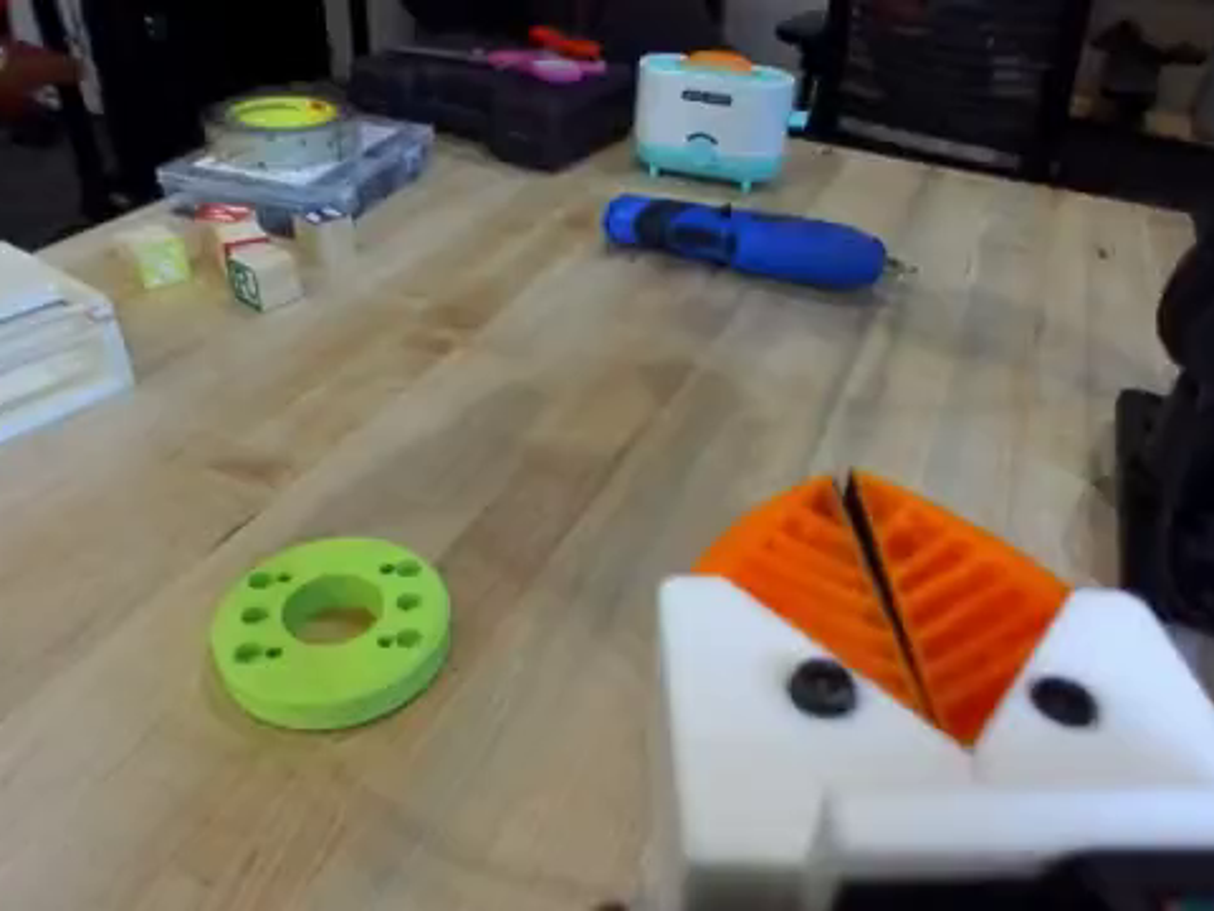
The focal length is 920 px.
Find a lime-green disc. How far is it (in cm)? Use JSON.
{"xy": [312, 684], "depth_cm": 33.0}
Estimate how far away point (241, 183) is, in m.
0.669
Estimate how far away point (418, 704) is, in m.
0.349
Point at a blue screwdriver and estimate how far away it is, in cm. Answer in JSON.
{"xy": [790, 249], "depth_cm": 64.1}
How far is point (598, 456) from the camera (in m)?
0.485
